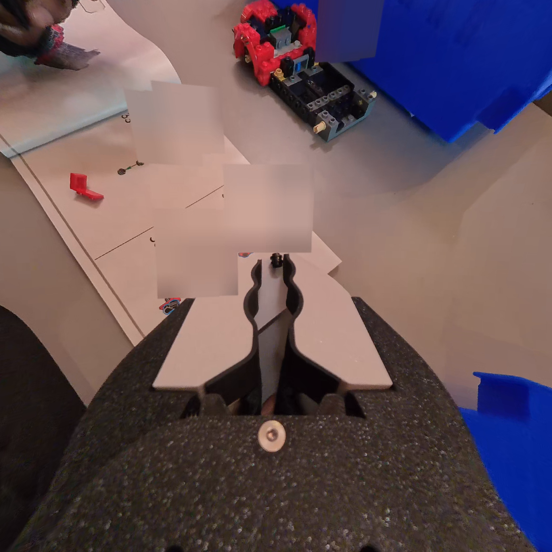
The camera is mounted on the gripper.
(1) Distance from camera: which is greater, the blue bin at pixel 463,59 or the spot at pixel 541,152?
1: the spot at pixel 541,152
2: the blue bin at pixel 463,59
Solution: 1
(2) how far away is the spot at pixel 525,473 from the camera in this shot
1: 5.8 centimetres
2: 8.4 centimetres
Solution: 2
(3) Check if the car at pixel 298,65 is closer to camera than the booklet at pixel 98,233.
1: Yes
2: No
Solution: 2
